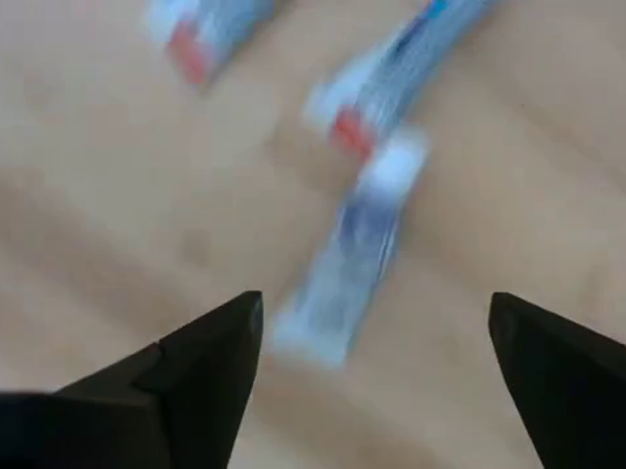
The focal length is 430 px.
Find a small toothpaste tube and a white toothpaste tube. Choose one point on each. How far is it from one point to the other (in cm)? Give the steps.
Small toothpaste tube: pixel (324, 313), depth ≈ 17.2 cm
White toothpaste tube: pixel (201, 28), depth ≈ 15.9 cm
Difference in the image plane ≈ 11.9 cm
Depth difference = 17.2 - 15.9 = 1.3 cm
Total distance = √(difference in the image plane² + depth difference²) = √(11.9² + 1.3²) = 12.0 cm
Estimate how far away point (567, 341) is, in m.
0.07
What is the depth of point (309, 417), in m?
0.20
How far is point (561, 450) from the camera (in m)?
0.08
